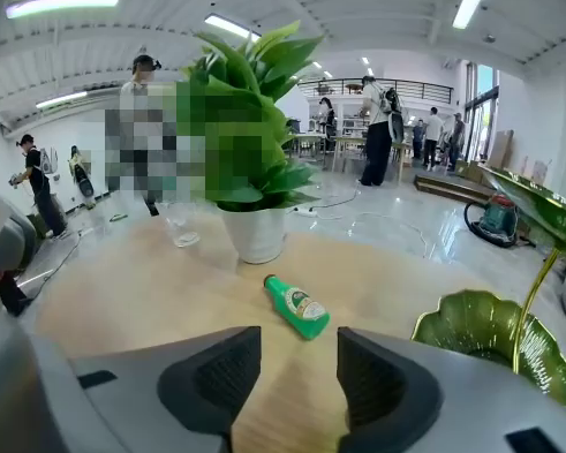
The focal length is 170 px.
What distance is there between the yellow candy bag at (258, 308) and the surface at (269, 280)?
I can't tell, because I don't see any yellow candy bag.
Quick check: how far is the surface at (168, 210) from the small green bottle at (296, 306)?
~39.9 cm
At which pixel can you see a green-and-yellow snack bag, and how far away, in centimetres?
I can't find the green-and-yellow snack bag in this picture.
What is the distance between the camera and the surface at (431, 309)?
~16.5 cm
